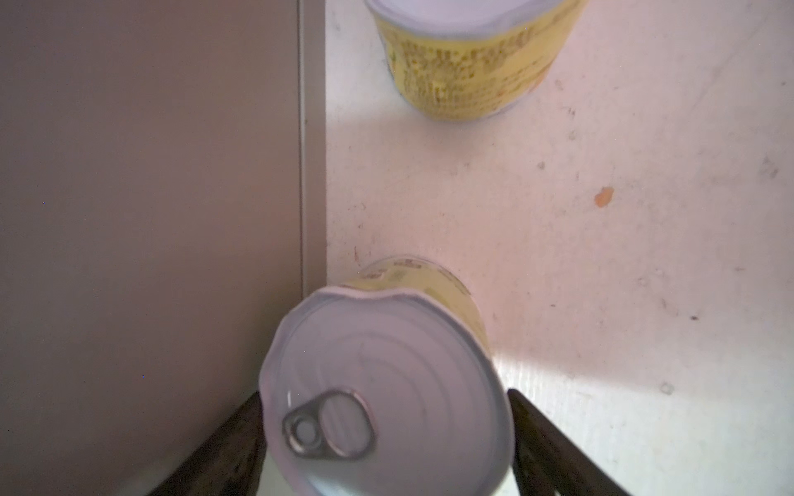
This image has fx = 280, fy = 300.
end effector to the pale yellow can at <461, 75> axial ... 37mm
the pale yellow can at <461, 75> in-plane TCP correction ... right by 26mm / up by 93mm
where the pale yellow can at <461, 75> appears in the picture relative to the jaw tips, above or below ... above
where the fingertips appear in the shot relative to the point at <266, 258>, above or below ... below
